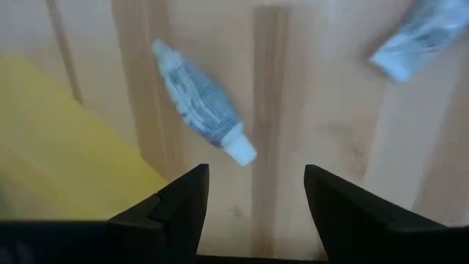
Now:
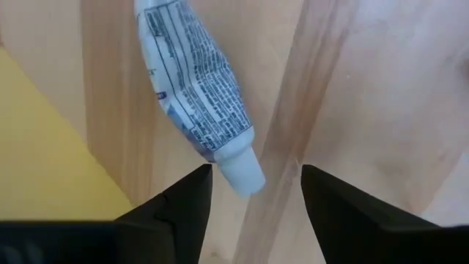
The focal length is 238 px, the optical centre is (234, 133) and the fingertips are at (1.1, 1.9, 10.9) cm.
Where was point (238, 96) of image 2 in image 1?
[229, 105]
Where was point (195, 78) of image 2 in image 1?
[201, 100]
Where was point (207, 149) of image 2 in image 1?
[216, 140]
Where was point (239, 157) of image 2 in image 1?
[237, 141]
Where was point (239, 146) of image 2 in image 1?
[235, 134]
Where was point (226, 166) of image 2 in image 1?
[229, 148]
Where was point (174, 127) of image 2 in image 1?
[193, 132]
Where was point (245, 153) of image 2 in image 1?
[240, 138]
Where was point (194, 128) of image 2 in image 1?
[206, 129]
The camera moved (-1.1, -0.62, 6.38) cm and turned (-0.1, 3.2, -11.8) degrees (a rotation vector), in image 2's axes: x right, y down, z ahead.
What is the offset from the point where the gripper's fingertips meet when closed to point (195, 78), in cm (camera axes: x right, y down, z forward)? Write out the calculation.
Same point in image 1: (201, 100)
Lens distortion: small, but the parallax is too slight for a reliable depth
Estimated depth ≈ 8.9 cm
Right of the camera = (x - centre x) · depth / focal length = (195 - 234) · 8.9 / 238 = -1.5 cm
Down from the camera = (y - centre y) · depth / focal length = (78 - 133) · 8.9 / 238 = -2.1 cm
Offset = (right, down, depth) - fingertips = (-1.5, -2.1, 8.9) - (1.1, 1.9, 10.9) = (-2.6, -4.0, -2.0) cm
Would the fingertips close on that exact spot? no
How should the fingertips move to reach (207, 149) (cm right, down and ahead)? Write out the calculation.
Same point in image 1: (216, 140)
Lens distortion: small
Without the rotation = (216, 140) rotated by (0.1, -3.2, 11.8) degrees = (202, 134)
Shift in y = 134 - 149 = -15 px
Pixels from centre = 134 - 133 = 1 px
Depth = (focal length · move down - pixels from centre · move ahead) / shift = (238 · (-0.62) - 1 · 6.38) / (-15) = (-147.56 - 6.38) / (-15) = -153.94 / (-15) = 10.3 cm
Right of the camera = (x - centre x) · depth / focal length = (207 - 234) · 10.3 / 238 = -1.2 cm
Down from the camera = (y - centre y) · depth / focal length = (149 - 133) · 10.3 / 238 = 0.7 cm
Offset = (right, down, depth) - fingertips = (-1.2, 0.7, 10.3) - (1.1, 1.9, 10.9) = (-2.3, -1.2, -0.6) cm
Would the fingertips close on that exact spot? maybe
